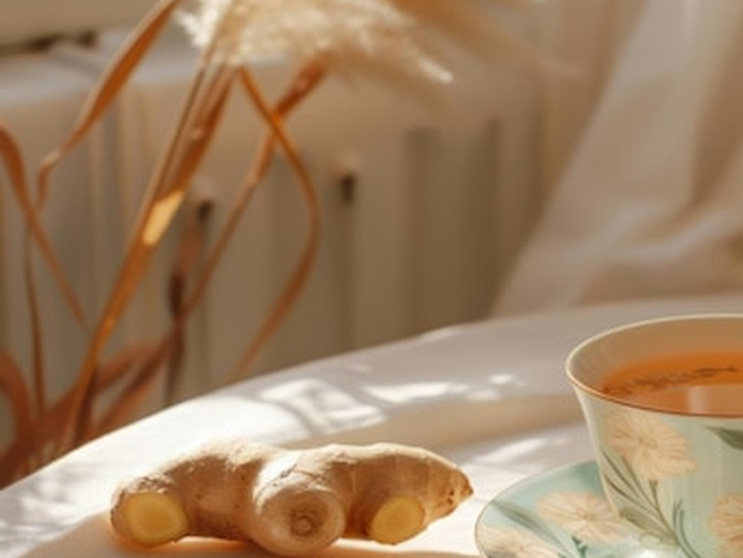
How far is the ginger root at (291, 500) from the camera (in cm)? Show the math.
Opposite edges: (113, 495), (467, 500)
Actual size ≈ 10.2 cm
Size in the image = √((467 - 113)² + (500 - 495)²) = 354 px
Focal length ≈ 3050 px
Distance from the camera = focal length · actual size / size in the image = 3050 · 10.2 / 354 = 87.9 cm
